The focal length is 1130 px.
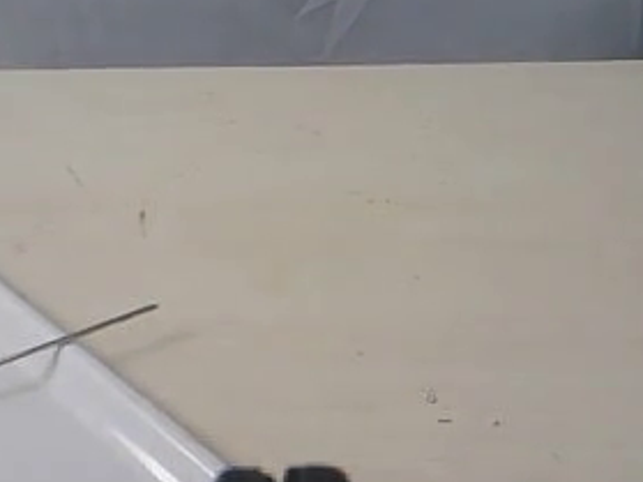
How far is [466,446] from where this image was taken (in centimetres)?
39.9

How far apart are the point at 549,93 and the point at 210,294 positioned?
0.267m

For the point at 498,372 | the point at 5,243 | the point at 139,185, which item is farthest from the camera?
the point at 139,185

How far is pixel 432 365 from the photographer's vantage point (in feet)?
1.437

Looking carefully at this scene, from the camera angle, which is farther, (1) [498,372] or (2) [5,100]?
(2) [5,100]

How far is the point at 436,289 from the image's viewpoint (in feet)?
1.581

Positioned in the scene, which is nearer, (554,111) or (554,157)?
(554,157)

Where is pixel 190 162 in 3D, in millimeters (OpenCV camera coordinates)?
(-68, -41, 584)

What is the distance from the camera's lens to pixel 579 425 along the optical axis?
408 millimetres

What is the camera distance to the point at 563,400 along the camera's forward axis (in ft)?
1.378

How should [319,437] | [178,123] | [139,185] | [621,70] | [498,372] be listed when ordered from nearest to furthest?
1. [319,437]
2. [498,372]
3. [139,185]
4. [178,123]
5. [621,70]

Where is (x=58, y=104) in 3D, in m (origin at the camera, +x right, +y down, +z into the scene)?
(-0.151, -0.078, 0.647)

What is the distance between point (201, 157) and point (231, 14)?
0.255 metres

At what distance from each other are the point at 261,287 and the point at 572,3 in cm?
41.9

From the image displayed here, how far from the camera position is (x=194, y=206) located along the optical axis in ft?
1.788

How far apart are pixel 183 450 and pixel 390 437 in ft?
0.245

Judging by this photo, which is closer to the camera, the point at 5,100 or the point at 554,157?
the point at 554,157

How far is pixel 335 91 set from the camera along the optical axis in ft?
2.158

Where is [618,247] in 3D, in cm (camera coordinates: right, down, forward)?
(13.2, 0.3, 50.8)

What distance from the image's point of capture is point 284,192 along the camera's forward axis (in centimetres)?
55.5

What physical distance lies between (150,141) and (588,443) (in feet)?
0.994

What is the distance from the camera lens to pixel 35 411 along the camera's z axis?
412mm
